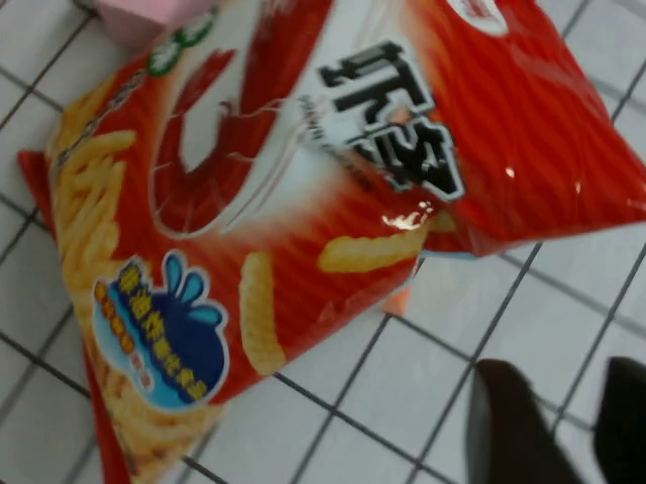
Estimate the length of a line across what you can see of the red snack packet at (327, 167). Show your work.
Physical size ≈ 18.9 cm
Opposite edges: (74, 303), (562, 42)
Size in the image = sqrt((562 - 74)^2 + (303 - 42)^2) = 553 px
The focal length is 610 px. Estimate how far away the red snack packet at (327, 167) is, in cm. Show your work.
Distance = focal length * physical size / size in the image = 610 * 18.9 / 553 = 20.8 cm
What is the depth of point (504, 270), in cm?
28.2
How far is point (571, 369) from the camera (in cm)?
27.1
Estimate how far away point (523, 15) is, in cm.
18.7
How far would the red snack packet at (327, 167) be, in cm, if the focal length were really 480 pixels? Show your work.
Distance = focal length * physical size / size in the image = 480 * 18.9 / 553 = 16.4 cm
